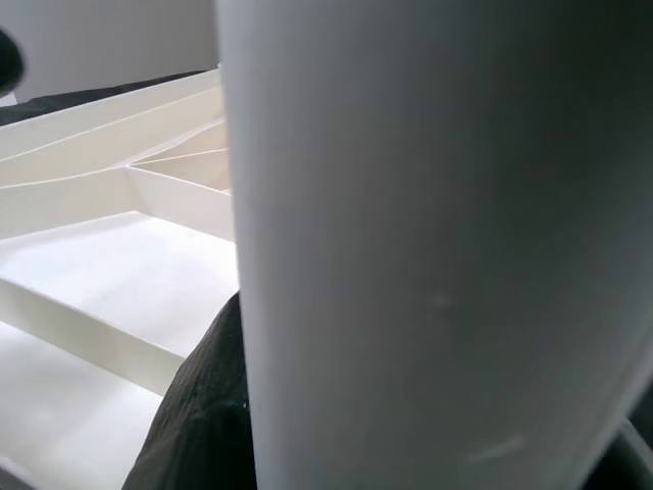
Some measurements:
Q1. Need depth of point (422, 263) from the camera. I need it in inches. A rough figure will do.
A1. 2 inches

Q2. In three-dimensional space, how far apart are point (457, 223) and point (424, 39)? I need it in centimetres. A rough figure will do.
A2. 2 centimetres

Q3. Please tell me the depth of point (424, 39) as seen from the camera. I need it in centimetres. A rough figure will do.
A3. 4 centimetres

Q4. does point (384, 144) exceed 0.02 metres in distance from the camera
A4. yes

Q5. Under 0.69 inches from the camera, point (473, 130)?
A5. no

